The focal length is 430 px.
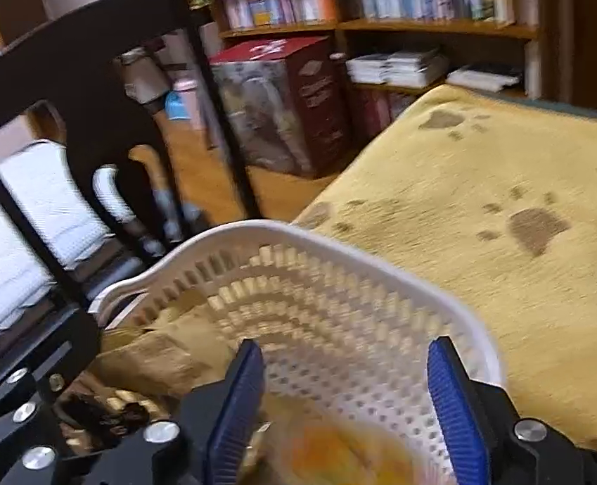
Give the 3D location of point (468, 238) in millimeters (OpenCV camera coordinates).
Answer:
(109, -2, 264)

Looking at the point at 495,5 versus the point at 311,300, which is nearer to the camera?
the point at 311,300

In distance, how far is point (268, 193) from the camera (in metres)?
1.799

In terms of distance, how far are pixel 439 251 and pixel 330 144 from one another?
1568mm

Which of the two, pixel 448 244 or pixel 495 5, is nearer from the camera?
pixel 448 244

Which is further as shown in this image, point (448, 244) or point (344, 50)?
point (344, 50)

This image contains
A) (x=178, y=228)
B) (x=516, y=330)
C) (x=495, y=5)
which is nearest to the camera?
(x=516, y=330)

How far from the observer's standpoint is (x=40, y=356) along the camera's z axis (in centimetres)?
11.9

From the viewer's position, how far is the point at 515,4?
3.510 ft

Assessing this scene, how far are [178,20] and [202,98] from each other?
0.133 meters

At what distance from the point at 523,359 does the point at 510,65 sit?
4.747 feet

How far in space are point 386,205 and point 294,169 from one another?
153.7 centimetres

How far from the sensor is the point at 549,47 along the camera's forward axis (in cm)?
111.6

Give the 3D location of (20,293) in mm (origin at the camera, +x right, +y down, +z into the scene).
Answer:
(-763, 138, 1002)

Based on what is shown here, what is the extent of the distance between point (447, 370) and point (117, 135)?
0.590 metres

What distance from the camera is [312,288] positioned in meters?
0.209

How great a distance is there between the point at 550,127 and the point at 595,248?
150 mm

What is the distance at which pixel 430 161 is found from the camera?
1.065 feet

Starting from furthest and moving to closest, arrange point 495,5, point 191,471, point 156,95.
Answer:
1. point 156,95
2. point 495,5
3. point 191,471

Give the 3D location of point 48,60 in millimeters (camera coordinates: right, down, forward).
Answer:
(-342, -238, 473)

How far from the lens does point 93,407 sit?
0.144 metres

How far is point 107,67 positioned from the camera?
53.1 centimetres

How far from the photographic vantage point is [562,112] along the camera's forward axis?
34.9cm
